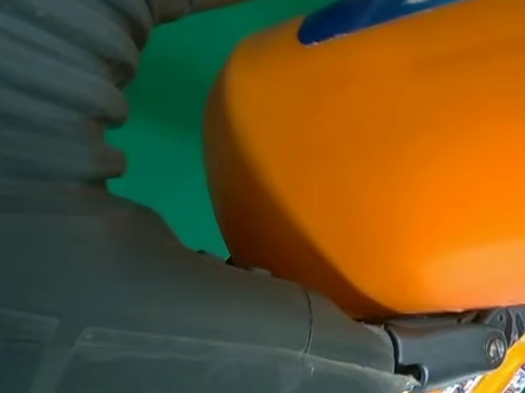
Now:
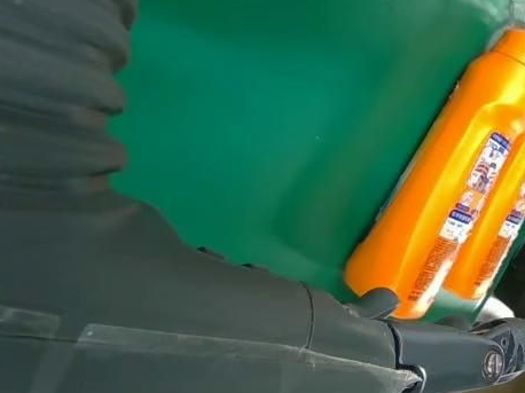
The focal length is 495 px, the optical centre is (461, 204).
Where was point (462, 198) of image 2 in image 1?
out of view
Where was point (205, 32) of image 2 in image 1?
[207, 217]
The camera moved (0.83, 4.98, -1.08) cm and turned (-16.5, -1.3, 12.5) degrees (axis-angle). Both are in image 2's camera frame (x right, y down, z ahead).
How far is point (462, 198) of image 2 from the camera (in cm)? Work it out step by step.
In image 1: out of view, so can't triangulate
Depth ≈ 41.5 cm
